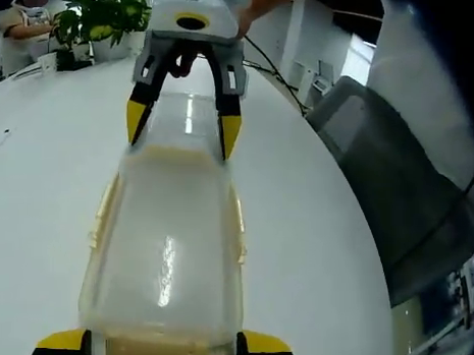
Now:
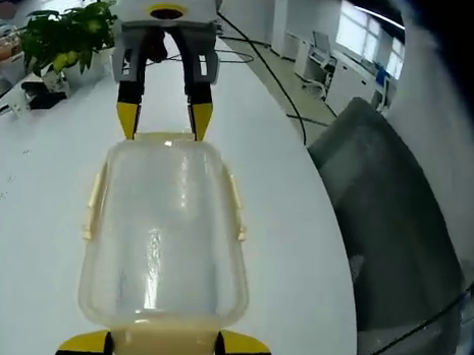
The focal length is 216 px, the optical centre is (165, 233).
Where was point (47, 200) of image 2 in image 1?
[72, 110]
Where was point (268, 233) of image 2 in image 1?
[277, 147]
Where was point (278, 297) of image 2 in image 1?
[296, 187]
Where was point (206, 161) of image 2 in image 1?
moved
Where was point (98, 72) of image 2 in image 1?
[124, 51]
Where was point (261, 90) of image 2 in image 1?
[265, 82]
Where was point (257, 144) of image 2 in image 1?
[262, 105]
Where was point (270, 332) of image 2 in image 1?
[296, 210]
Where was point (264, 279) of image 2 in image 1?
[280, 171]
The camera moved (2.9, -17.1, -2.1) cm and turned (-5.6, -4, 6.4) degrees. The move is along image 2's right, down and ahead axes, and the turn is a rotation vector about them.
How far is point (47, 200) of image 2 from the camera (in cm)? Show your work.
In image 1: (72, 110)
Lens distortion: too large to triangulate
Depth ≈ 31.6 cm
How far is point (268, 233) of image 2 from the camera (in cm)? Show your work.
In image 1: (277, 147)
Lens distortion: too large to triangulate
Depth ≈ 26.3 cm
